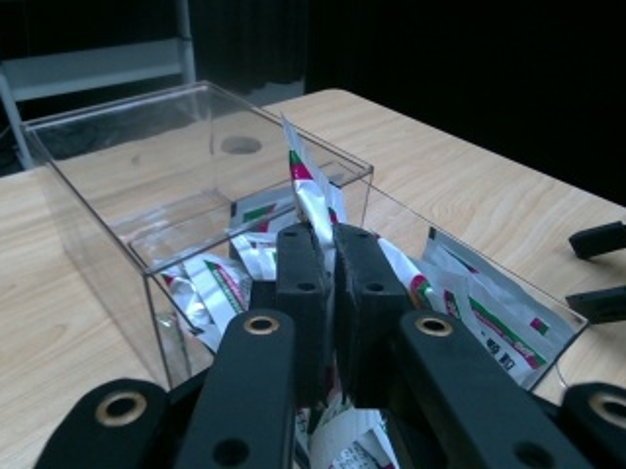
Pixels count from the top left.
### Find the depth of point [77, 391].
Maybe 0.247 m.

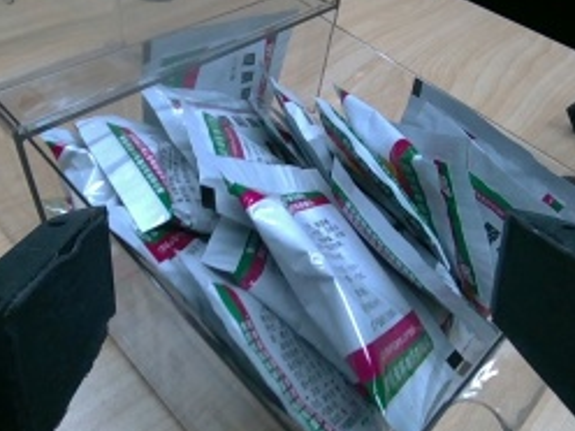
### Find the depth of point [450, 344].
Maybe 0.146 m.

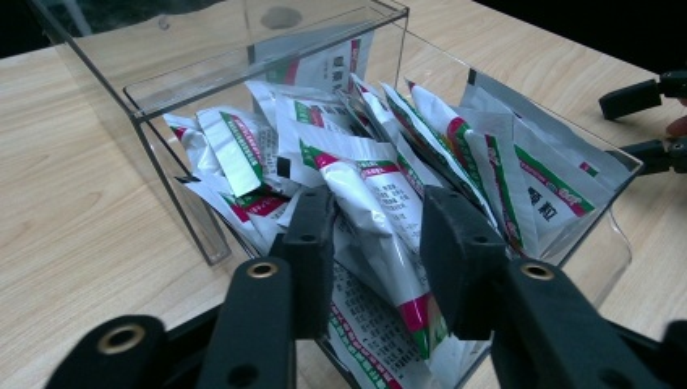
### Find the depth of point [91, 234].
Maybe 0.222 m.

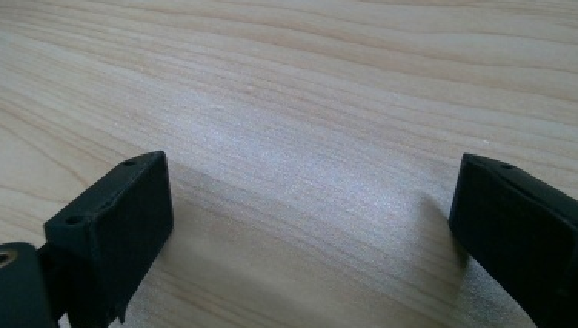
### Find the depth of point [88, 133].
Maybe 0.120 m.

